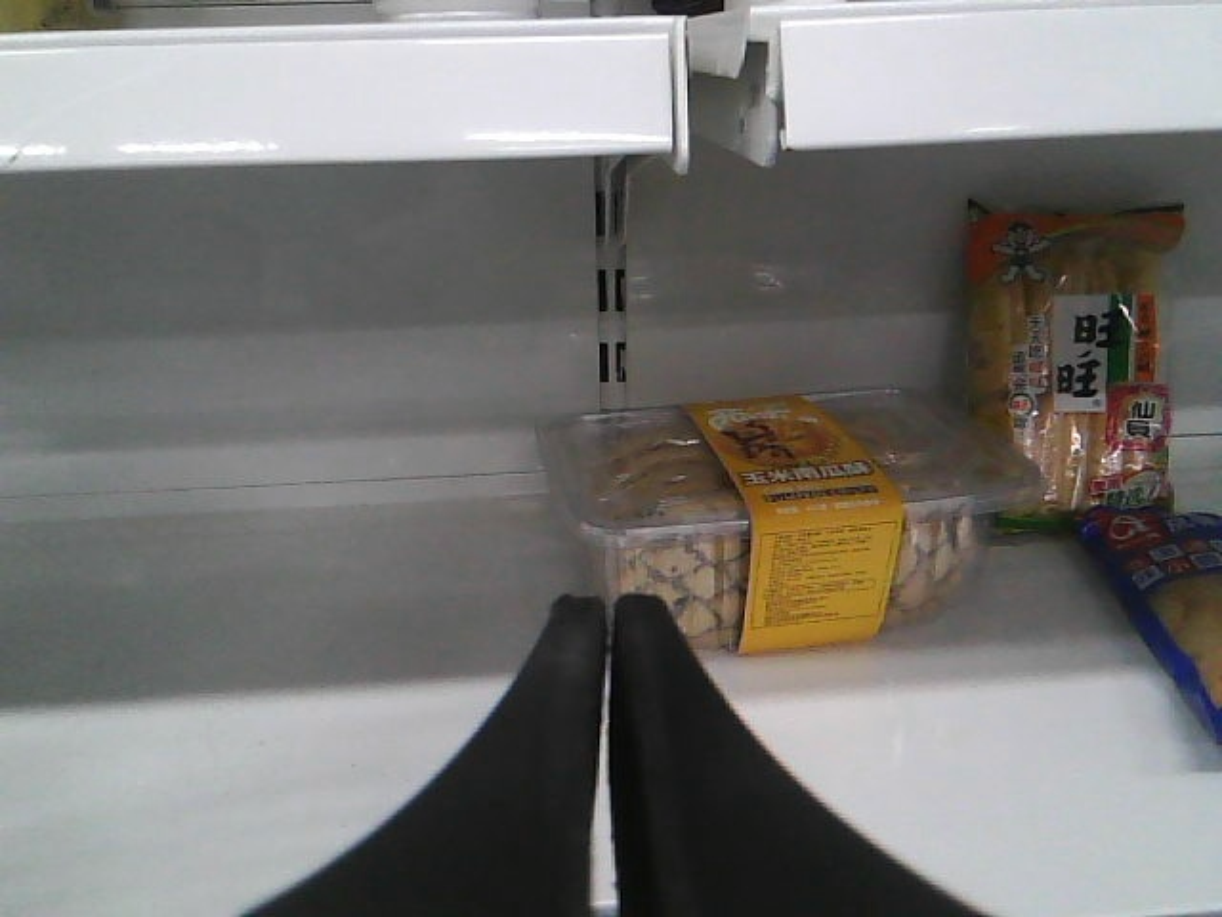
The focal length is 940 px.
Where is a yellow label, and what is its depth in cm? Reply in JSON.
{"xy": [781, 505], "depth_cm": 44.2}
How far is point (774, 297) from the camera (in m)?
0.626
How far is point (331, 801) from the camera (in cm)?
40.6
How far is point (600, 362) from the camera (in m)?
0.637
